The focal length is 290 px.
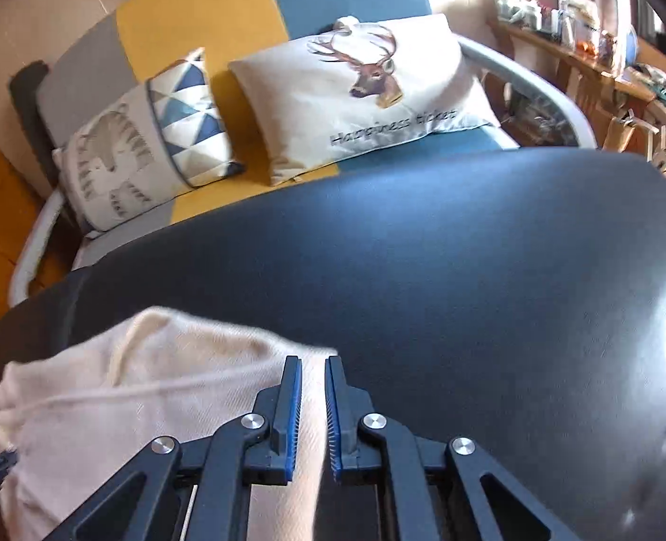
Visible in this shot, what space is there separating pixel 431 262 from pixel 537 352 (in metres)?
0.075

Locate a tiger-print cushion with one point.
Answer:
[129,155]

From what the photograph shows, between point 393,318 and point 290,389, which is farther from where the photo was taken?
point 393,318

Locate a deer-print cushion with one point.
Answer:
(366, 93)

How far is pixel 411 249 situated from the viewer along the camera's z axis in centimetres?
15.1

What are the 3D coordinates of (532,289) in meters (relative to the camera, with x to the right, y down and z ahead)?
(0.111, 0.009, 0.133)

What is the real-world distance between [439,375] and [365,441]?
6.0cm

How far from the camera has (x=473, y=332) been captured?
0.125 m

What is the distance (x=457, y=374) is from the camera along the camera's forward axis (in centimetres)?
11.6

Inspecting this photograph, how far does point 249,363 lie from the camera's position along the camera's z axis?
0.409 ft

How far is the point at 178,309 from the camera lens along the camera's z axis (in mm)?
144

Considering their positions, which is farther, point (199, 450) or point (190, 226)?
point (190, 226)

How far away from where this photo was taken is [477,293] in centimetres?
13.5

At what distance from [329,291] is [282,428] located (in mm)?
79

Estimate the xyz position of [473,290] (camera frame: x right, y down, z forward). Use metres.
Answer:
(0.072, 0.010, 0.136)

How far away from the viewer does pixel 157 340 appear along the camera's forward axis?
0.138 meters

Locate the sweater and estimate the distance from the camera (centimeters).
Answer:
(129, 396), 12.3 centimeters

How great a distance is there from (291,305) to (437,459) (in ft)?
0.320

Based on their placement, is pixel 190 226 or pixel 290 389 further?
pixel 190 226

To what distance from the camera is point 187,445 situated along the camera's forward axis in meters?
0.063
